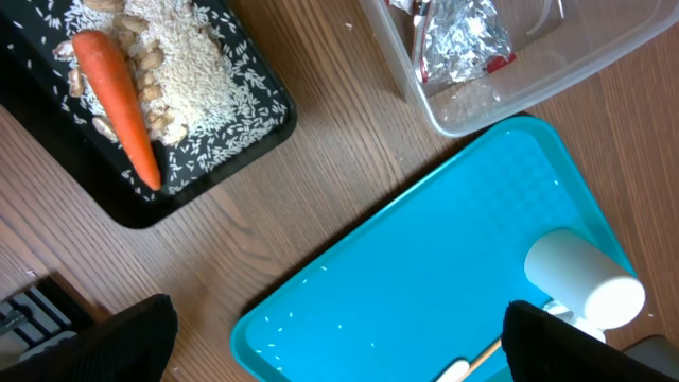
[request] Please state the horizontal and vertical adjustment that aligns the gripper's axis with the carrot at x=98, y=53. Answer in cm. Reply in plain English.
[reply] To line the gripper up with the carrot at x=98, y=53 in its own frame, it should move 18.0 cm to the left and 5.3 cm up.
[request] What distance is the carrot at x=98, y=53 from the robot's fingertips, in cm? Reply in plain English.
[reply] The gap from the gripper tips to the carrot at x=98, y=53 is around 27.4 cm.
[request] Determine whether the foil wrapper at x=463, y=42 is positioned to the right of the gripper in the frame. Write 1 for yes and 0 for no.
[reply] 1
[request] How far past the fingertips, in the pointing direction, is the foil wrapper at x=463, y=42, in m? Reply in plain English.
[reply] The approach depth from the fingertips to the foil wrapper at x=463, y=42 is about 0.239 m.
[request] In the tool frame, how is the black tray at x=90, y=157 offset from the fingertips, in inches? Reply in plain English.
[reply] The fingertips will meet the black tray at x=90, y=157 after a gripper-frame move of 8.7 in to the left, 1.3 in down and 8.4 in forward.
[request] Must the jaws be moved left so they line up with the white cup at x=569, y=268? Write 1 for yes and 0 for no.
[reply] 0
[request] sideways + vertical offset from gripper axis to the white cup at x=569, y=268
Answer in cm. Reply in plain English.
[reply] To center the white cup at x=569, y=268 on the tool axis, the gripper moves 22.7 cm to the right and 14.6 cm down.
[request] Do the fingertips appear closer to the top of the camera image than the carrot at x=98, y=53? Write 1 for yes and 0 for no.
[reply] 0.
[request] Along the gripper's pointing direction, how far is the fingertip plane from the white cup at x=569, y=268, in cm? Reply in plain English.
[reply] The forward distance from the fingertips along the gripper's pointing direction to the white cup at x=569, y=268 is 20.1 cm.
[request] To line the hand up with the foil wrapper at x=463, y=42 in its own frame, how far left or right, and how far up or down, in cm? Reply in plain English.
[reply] Aligning the claw with the foil wrapper at x=463, y=42 in the gripper frame takes 10.1 cm to the right and 5.8 cm up.
